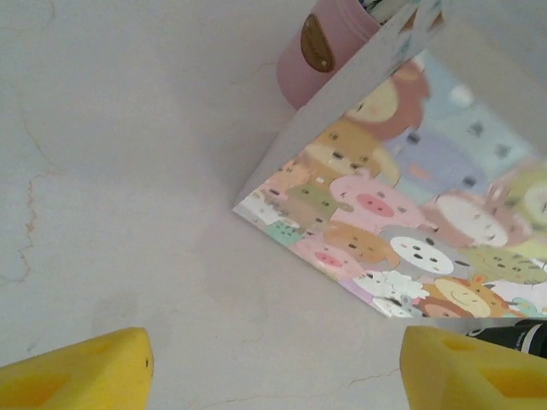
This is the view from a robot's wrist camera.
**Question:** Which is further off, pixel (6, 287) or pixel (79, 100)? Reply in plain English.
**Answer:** Pixel (79, 100), by depth.

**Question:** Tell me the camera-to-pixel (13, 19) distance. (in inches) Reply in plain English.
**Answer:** It's about 14.1 in away.

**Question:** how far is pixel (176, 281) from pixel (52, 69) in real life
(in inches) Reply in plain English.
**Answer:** My estimate is 9.1 in.

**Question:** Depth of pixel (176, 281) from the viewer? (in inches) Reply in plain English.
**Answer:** Approximately 14.1 in.

